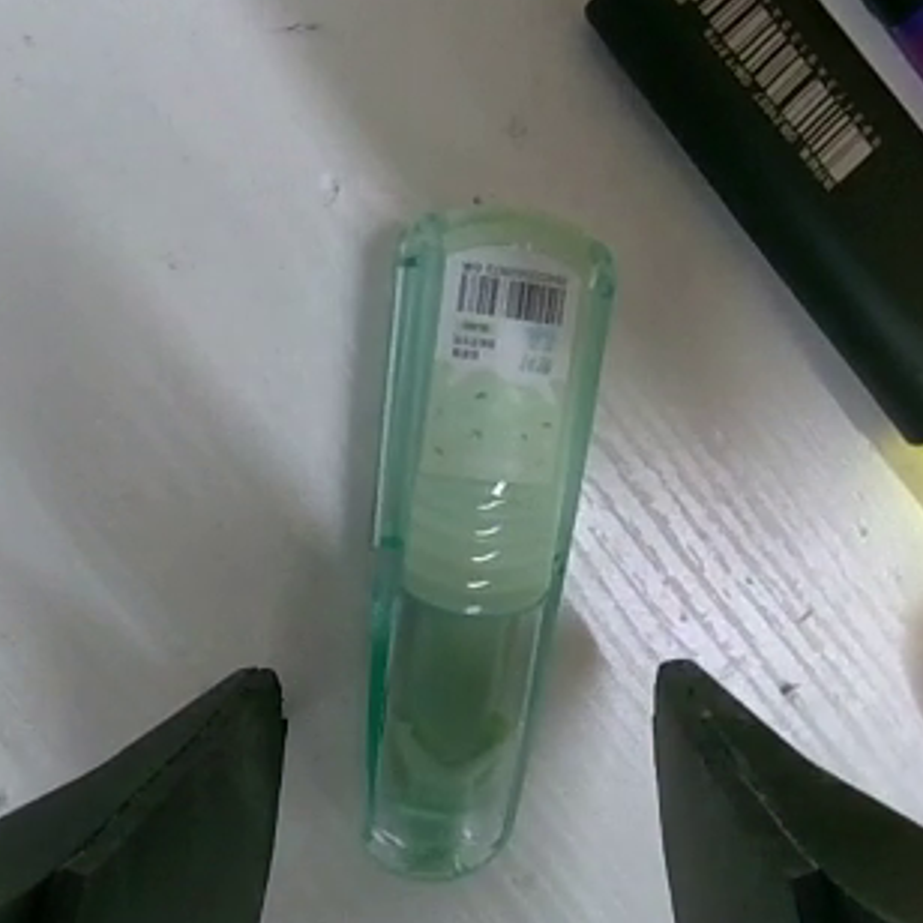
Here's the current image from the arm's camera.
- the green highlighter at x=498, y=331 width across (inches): 1.0
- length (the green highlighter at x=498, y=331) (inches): 3.4
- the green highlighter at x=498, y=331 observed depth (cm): 14.4
